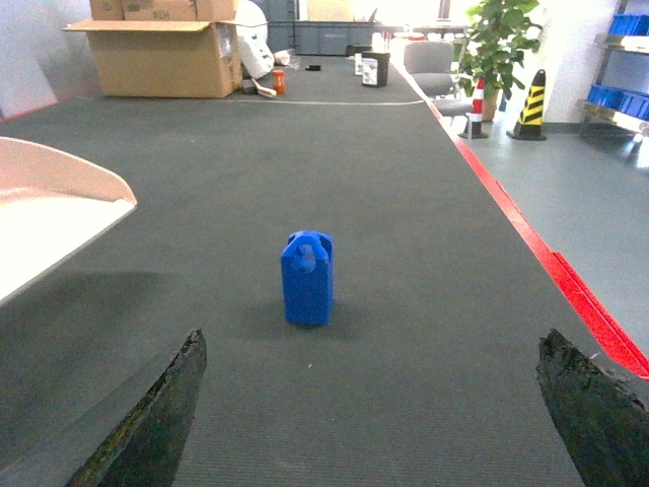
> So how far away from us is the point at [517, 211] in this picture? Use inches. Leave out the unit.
26.3
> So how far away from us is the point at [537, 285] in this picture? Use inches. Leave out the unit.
19.4
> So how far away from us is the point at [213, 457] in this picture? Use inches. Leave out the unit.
11.8
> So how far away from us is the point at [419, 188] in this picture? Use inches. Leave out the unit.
30.2
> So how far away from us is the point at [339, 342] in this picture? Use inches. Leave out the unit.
15.8
